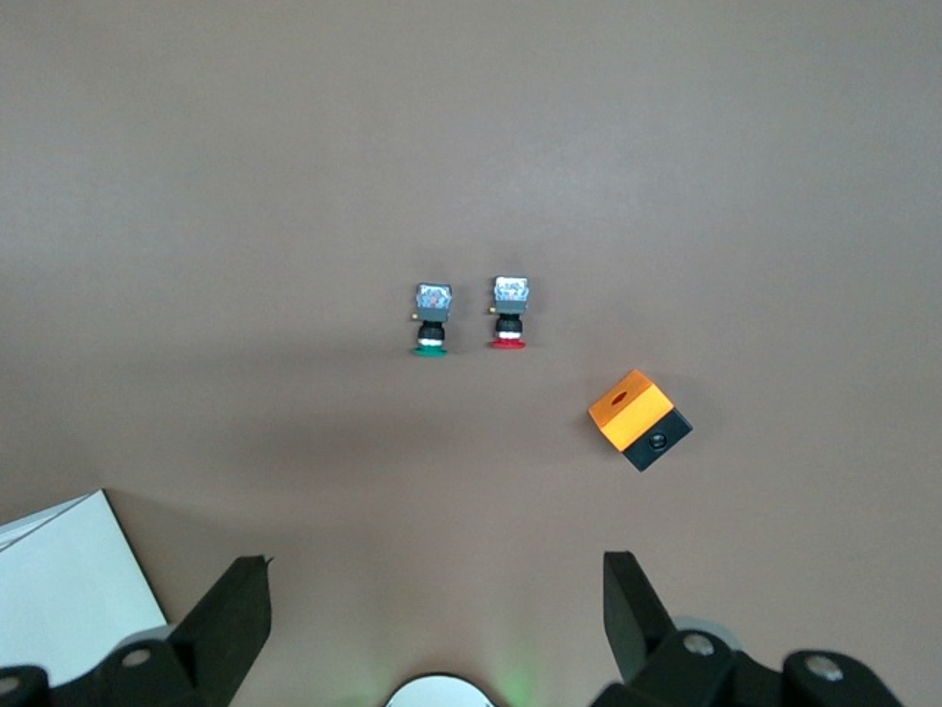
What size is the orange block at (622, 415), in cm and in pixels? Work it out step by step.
Physical span ~ 7.0 cm
Edges: (604, 432), (656, 386)
Span in the image = sqrt((656 - 604)**2 + (432 - 386)**2) = 69 px
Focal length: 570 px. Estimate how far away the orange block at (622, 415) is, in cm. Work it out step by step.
Depth = focal length * physical span / span in the image = 570 * 7.0 / 69 = 57.8 cm
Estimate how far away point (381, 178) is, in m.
0.612
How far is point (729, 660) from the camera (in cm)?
10.0
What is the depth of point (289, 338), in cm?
64.7
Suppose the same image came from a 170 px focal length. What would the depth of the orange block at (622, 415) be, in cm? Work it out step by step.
Depth = focal length * physical span / span in the image = 170 * 7.0 / 69 = 17.2 cm
